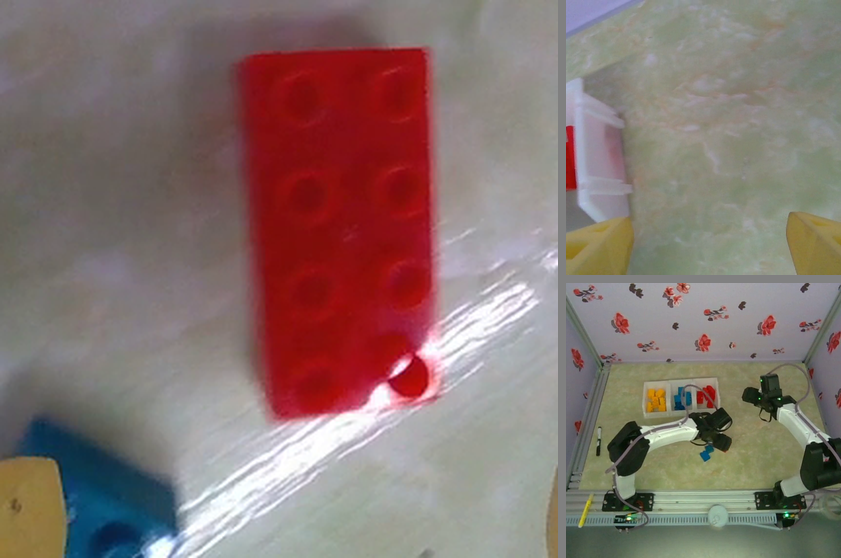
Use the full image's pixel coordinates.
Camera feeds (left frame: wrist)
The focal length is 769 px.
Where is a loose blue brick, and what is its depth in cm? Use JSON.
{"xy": [92, 512], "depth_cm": 13.0}
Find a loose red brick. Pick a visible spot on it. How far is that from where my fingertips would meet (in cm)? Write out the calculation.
Where the fingertips would meet: pixel (305, 449), depth ≈ 9.5 cm
Loose red brick: pixel (336, 231), depth ≈ 13.1 cm
Ahead = object depth - fingertip depth = 13.1 - 9.5 = 3.6 cm
Right of the fingertips ≈ 0.6 cm
Down from the fingertips ≈ -2.6 cm
Straight-line distance = sqrt(ahead^2 + right^2 + down^2) = sqrt(3.6^2 + 0.6^2 + (-2.6)^2) = 4.5 cm
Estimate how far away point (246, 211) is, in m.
0.147
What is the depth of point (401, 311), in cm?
13.4
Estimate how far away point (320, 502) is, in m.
0.157
